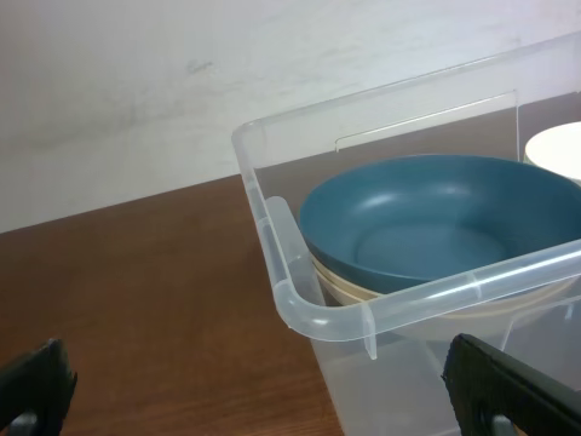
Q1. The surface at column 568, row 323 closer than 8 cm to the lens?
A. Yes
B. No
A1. B. No

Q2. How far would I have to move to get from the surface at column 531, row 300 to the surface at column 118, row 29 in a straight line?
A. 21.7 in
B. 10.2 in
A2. A. 21.7 in

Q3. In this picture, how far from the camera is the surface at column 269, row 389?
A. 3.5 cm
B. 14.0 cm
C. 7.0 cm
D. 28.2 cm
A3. D. 28.2 cm

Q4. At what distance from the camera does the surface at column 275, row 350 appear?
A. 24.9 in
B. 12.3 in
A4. B. 12.3 in

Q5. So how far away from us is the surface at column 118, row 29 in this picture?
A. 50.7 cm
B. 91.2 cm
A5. A. 50.7 cm

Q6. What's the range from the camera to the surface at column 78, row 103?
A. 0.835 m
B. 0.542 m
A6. B. 0.542 m

